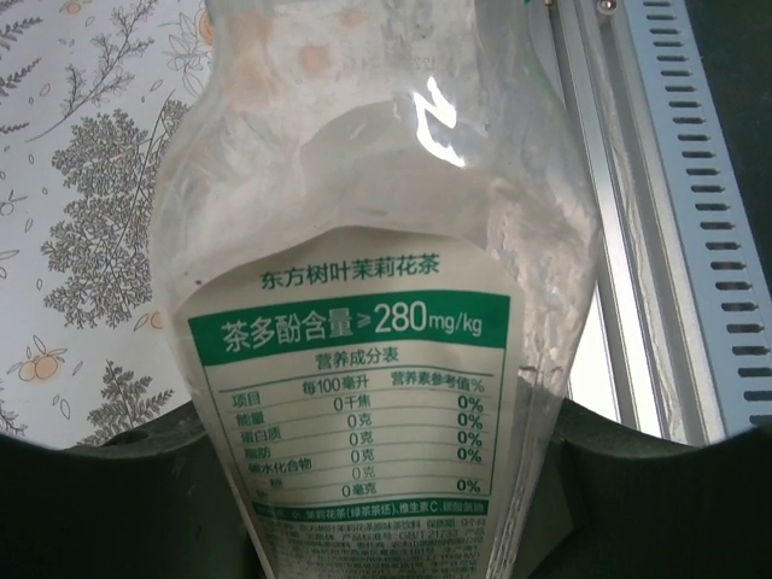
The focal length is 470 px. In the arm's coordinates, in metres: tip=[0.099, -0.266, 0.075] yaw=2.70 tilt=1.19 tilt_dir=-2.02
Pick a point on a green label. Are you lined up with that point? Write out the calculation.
Green label: pixel (405, 322)
Spot straight below the gripper: (385, 350)
Error right in the image ≈ 0.002 m
Error up in the image ≈ -0.013 m, ignoring height (the point only appears above the landing spot because of the viewpoint)
Image right, in the arm's axes = (cos(yaw), sin(yaw)) = (cos(2.70), sin(2.70)) = (-0.904, 0.427)
Image up, in the arm's axes = (-sin(yaw), cos(yaw)) = (-0.427, -0.904)
Move = error right × image right + error up × image up = 0.002 × (-0.904, 0.427) + (-0.013) × (-0.427, -0.904) = (0.004, 0.013) m
Target = tip + move = (0.099, -0.266) + (0.004, 0.013) = (0.103, -0.253) m
Length of the move = √(0.004² + 0.013²) = 0.014 m
Lined up (within 0.02 m)? 0.014 < 0.02, so yes
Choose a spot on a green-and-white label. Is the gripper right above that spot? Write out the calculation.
Green-and-white label: pixel (360, 395)
Spot straight below the gripper: (385, 350)
Error right in the image ≈ -0.005 m
Error up in the image ≈ -0.022 m
Image right, in the arm's axes = (cos(yaw), sin(yaw)) = (cos(2.70), sin(2.70)) = (-0.904, 0.427)
Image up, in the arm's axes = (-sin(yaw), cos(yaw)) = (-0.427, -0.904)
Move = error right × image right + error up × image up = -0.005 × (-0.904, 0.427) + (-0.022) × (-0.427, -0.904) = (0.014, 0.018) m
Target = tip + move = (0.099, -0.266) + (0.014, 0.018) = (0.113, -0.248) m
Length of the move = √(0.014² + 0.018²) = 0.023 m
Lined up (within 0.02 m)? 0.023 ≥ 0.02, so no
